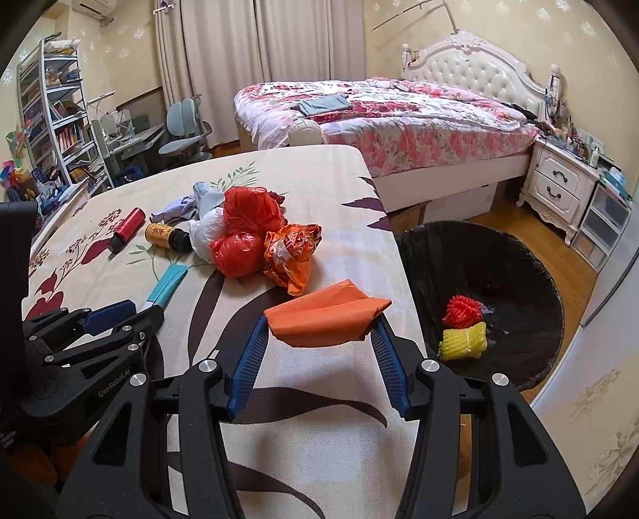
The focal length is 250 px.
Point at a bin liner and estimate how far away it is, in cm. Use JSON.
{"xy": [482, 264], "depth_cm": 35.1}
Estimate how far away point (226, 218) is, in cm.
18.8
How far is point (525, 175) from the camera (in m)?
1.25
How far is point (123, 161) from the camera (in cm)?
157.5
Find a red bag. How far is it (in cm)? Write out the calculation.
Position in the image: (238, 254)
Endpoints: (234, 234), (245, 276)
Apparent size = √((245 − 234)² + (276 − 234)²) = 43 px
Real size ≈ 3.3 cm
Depth = focal length × real size / apparent size = 250 × 3.3 / 43 = 19.2 cm
